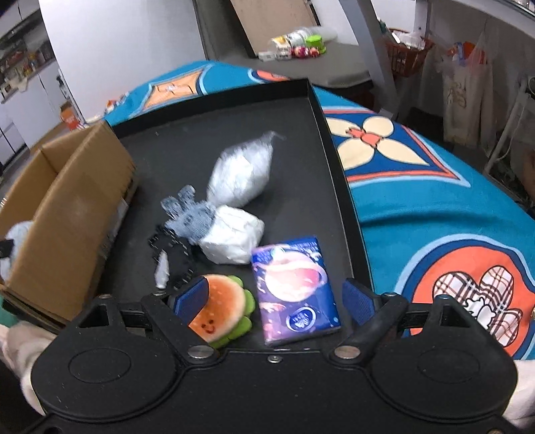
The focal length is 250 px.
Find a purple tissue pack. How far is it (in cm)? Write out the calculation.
Location: (296, 300)
Endpoints: (257, 298), (328, 283)
Span in pixels = sqrt((328 - 257)^2 + (298 - 283)^2) = 73 px
Real span: about 4.8 cm
Distance from the camera = focal length * real span / span in pixels = 250 * 4.8 / 73 = 16.4 cm
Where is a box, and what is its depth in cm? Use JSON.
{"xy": [77, 187], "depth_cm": 16.2}
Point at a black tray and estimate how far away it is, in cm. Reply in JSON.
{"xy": [175, 144], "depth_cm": 31.2}
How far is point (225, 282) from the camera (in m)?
0.161
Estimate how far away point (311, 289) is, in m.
0.158
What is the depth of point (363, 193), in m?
0.229
